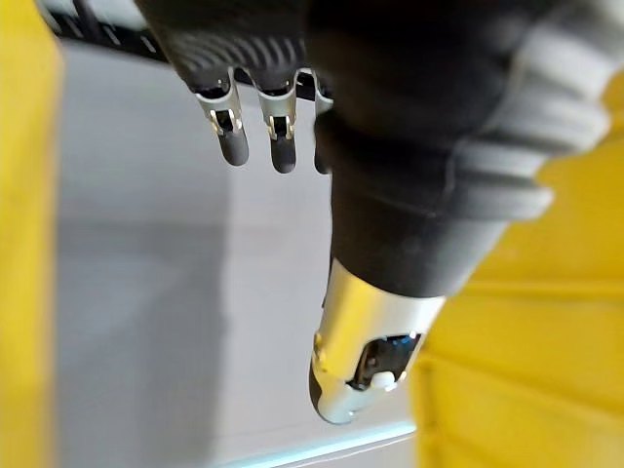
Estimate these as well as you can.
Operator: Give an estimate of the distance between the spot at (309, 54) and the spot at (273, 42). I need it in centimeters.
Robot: Approx. 1.4 cm
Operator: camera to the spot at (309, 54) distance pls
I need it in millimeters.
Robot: Approx. 61 mm
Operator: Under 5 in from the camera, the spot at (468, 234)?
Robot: Yes
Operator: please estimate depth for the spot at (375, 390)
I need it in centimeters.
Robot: Approx. 9.6 cm
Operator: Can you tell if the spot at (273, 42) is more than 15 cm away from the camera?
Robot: No
